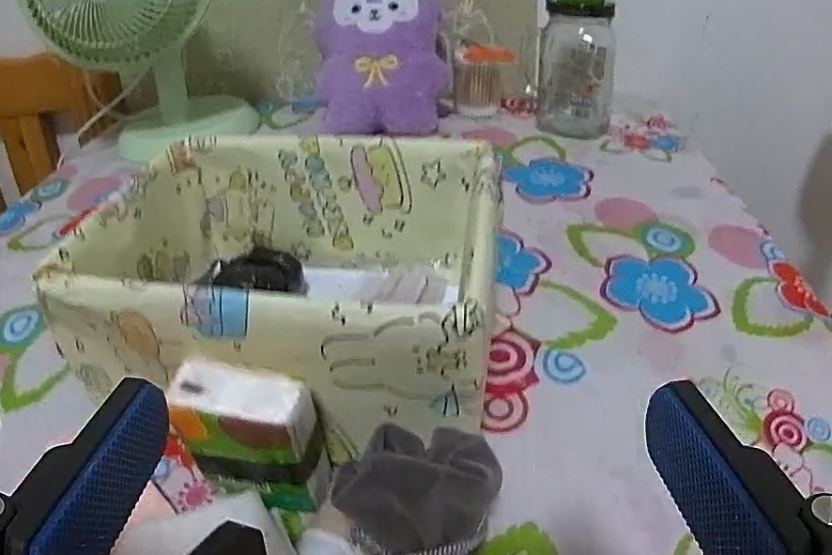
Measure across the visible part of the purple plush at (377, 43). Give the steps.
True size ≈ 12.5 cm
Edges: (318, 46), (435, 42)
Apparent size = √((435 − 318)² + (46 − 42)²) = 117 px
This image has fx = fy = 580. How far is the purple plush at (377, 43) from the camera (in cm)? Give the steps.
Depth = focal length × true size / apparent size = 580 × 12.5 / 117 = 62.0 cm
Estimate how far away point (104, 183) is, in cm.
52.9
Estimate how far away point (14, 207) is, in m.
0.498
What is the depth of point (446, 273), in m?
0.343
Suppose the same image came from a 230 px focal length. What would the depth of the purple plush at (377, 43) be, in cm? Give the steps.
Depth = focal length × true size / apparent size = 230 × 12.5 / 117 = 24.6 cm
